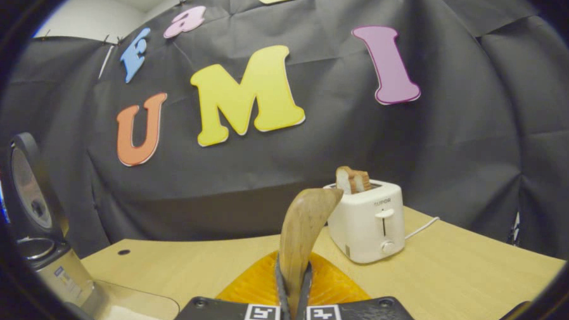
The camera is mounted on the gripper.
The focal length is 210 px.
Query: I want to know how far the point at (404, 207) is from the camera. Answer in mm.
Result: It's roughly 569 millimetres from the lens.
Query: What's the depth to the point at (336, 30)? Answer in mm.
Result: I'd estimate 551 millimetres.
Query: In terms of distance from the camera, does the point at (350, 304) exceed the point at (246, 279)? Return a boolean.
Result: False
Query: Depth of the point at (343, 147) from the viewer? Answer in mm.
Result: About 560 millimetres.
Query: From where the camera sits, does the point at (348, 109) lie nearer than the point at (200, 165)? Return a boolean.
Result: True
